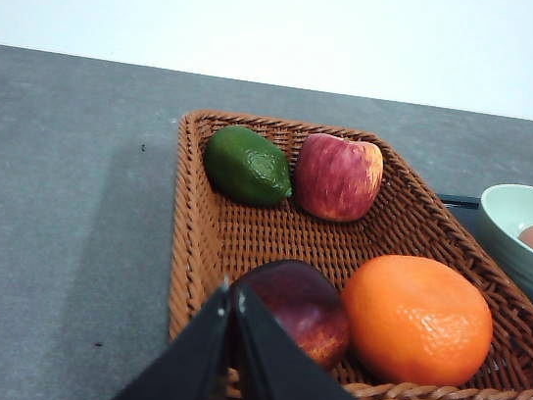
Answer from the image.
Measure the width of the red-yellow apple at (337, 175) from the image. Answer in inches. 2.6 in.
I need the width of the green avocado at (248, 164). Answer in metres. 0.058 m.
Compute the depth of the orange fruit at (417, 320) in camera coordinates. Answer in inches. 8.5 in.
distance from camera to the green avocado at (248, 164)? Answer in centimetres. 35.3 cm.
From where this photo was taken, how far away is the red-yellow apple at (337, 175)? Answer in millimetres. 341 mm.
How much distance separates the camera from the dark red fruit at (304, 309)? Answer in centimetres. 20.6 cm.
